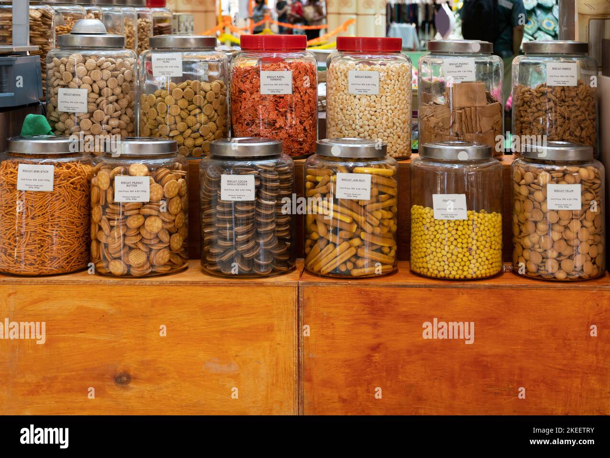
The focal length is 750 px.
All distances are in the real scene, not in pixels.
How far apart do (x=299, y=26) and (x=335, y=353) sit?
2.86 m

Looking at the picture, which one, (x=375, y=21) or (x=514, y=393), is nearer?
(x=514, y=393)

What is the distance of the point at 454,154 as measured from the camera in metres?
1.65

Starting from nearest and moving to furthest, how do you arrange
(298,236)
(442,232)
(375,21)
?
1. (442,232)
2. (298,236)
3. (375,21)

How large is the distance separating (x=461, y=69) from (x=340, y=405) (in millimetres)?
855

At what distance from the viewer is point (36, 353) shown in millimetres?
1677

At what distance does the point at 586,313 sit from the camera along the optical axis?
5.35 ft

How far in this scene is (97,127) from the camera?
6.02 feet

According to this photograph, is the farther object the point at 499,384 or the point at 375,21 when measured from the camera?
the point at 375,21

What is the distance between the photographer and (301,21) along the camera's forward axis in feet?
13.9

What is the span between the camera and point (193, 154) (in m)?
1.85

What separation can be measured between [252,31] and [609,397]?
3093mm

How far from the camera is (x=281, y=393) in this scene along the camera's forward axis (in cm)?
167

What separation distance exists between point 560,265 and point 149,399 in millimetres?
954

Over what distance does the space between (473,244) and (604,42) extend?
767 mm

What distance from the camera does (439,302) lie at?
1649 mm

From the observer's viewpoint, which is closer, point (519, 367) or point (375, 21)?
point (519, 367)

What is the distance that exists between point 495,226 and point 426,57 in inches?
20.1

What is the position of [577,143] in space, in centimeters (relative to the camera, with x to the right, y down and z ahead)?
(65, -21, 181)

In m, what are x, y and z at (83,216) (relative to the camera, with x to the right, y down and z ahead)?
(-0.51, -0.03, 1.73)

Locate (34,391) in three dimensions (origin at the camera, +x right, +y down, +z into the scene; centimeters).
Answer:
(-60, 36, 168)

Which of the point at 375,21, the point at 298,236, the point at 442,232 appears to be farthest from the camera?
the point at 375,21

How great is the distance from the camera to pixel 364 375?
1663mm
